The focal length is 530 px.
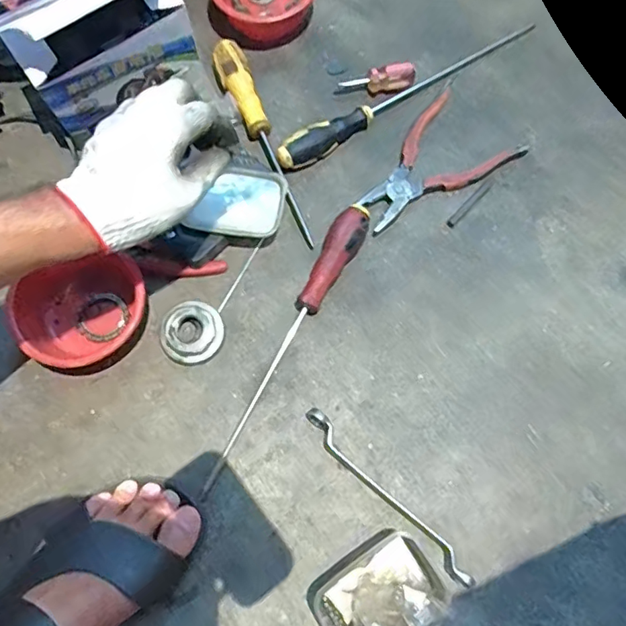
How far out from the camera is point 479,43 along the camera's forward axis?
608 mm

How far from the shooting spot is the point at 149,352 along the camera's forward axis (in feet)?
1.673

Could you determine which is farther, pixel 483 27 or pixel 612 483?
pixel 483 27

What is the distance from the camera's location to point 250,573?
0.456m

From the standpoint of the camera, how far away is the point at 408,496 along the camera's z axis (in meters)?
0.472

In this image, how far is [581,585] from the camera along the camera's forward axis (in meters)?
0.459

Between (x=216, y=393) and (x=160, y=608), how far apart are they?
185mm

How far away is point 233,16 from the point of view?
0.580 metres

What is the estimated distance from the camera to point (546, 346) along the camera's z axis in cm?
51.3

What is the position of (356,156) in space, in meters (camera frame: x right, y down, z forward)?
(0.047, -0.168, 0.566)

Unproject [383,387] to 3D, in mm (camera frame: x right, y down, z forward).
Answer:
(67, 71, 503)

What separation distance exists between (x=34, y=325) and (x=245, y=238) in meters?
0.218

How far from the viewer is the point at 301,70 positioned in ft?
1.971

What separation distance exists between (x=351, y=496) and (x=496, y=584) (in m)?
0.143

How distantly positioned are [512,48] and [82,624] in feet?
2.298

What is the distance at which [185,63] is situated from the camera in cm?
54.7

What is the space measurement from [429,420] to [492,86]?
0.379 meters

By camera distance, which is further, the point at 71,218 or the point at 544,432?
the point at 544,432

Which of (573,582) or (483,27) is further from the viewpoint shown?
(483,27)

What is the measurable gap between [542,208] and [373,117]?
20.3cm

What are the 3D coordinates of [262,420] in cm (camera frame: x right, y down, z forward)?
(-4.6, 9.9, 48.9)

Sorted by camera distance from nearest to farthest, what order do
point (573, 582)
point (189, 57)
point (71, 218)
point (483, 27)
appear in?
point (71, 218)
point (573, 582)
point (189, 57)
point (483, 27)

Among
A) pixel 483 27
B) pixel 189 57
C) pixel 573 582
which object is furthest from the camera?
pixel 483 27
